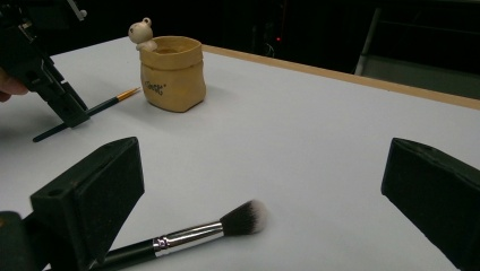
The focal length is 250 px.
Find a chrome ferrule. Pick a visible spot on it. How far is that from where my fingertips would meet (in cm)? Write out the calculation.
Where the fingertips would meet: pixel (258, 149), depth ≈ 11.2 cm
Chrome ferrule: pixel (195, 235), depth ≈ 16.3 cm
Forward = object depth − fingertip depth = 16.3 − 11.2 = 5.1 cm
Right of the fingertips ≈ -3.8 cm
Down from the fingertips ≈ 6.0 cm
Total distance = √(forward² + right² + down²) = √(5.1² + (-3.8)² + 6.0²) = 8.7 cm
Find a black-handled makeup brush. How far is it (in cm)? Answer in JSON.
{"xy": [242, 223], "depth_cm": 16.7}
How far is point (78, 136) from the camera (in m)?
0.273
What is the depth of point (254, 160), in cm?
24.1
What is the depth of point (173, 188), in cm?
21.2
